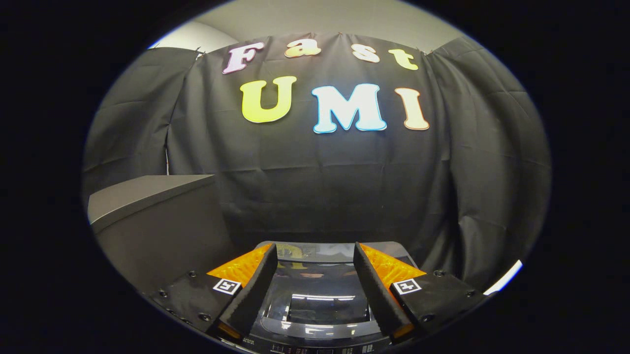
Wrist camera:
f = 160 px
From where the picture was taken, the black cloth wall at x=320, y=187 is about seven hundred sixty-seven millimetres away.
Looking through the camera, the spot at x=352, y=147 is about seven hundred thirteen millimetres away.
The spot at x=209, y=119 appears at a camera distance of six hundred seventy-two millimetres.
Measured from the camera, the spot at x=356, y=208 is seven hundred seventy millimetres away.
